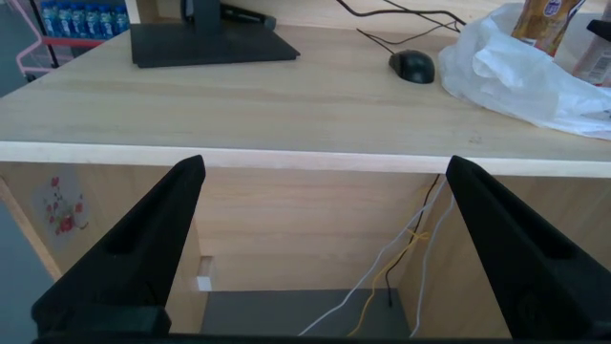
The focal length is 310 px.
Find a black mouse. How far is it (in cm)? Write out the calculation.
Location: (412, 65)
Edges: (388, 62), (433, 69)
Size in pixels = √((433 - 388)² + (69 - 62)²) = 46 px
True size ≈ 6.7 cm
Distance = focal length × true size / size in pixels = 310 × 6.7 / 46 = 45.2 cm
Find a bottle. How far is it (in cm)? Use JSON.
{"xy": [107, 20], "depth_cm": 147.6}
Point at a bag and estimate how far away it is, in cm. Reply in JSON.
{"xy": [499, 73], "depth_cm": 30.4}
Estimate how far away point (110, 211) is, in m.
0.46
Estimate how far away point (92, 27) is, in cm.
150.4
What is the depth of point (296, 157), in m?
0.28
